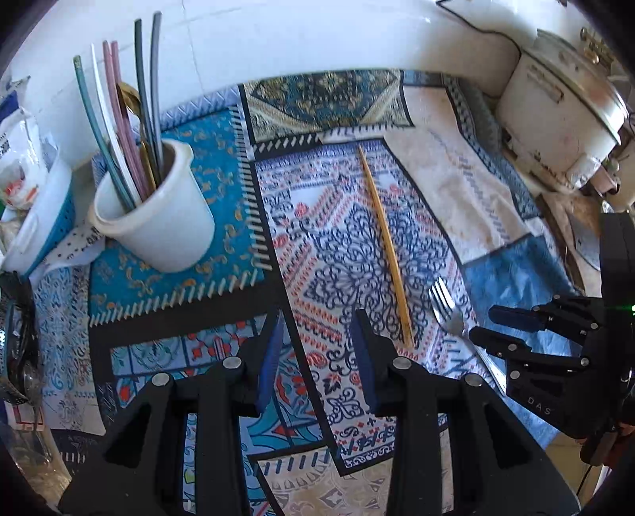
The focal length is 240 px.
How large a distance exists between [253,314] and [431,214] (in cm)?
20.6

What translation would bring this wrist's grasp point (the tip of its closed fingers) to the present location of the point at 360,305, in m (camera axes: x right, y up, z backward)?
(0.037, -0.008, -0.071)

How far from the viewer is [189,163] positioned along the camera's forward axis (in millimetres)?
150

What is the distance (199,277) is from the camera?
0.20 metres

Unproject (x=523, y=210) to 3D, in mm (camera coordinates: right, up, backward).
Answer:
(301, 67, -258)

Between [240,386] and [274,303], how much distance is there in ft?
0.43

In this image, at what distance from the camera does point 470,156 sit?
0.30 meters

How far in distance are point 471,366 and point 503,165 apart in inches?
13.17

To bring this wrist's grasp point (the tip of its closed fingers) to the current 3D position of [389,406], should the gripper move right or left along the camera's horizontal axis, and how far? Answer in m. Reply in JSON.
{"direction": "right", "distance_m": 0.022}

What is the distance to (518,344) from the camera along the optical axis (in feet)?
0.40

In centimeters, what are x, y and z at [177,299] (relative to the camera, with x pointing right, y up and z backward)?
(-12.8, -4.0, -19.4)

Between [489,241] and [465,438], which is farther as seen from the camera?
[489,241]

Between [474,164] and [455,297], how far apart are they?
0.22 meters

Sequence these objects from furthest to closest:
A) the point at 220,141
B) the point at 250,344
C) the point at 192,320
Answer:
1. the point at 220,141
2. the point at 192,320
3. the point at 250,344

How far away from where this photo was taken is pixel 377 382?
2.73 inches

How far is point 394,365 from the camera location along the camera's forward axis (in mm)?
74

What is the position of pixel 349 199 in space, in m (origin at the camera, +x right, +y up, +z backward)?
(0.033, 0.059, -0.247)

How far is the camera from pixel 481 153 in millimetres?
310

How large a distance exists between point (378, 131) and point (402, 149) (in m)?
0.04

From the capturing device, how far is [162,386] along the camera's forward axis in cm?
6.1

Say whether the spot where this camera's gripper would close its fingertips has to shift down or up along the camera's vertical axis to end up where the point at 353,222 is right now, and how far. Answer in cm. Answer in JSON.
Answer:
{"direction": "up", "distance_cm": 6.7}

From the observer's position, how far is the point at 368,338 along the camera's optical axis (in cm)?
9.2

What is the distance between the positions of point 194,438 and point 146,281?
155 millimetres

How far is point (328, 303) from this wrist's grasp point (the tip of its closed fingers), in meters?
0.07

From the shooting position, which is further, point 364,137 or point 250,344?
point 364,137

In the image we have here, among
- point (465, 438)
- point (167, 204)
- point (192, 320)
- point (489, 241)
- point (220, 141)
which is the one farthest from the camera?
point (220, 141)

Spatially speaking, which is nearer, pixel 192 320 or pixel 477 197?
pixel 192 320
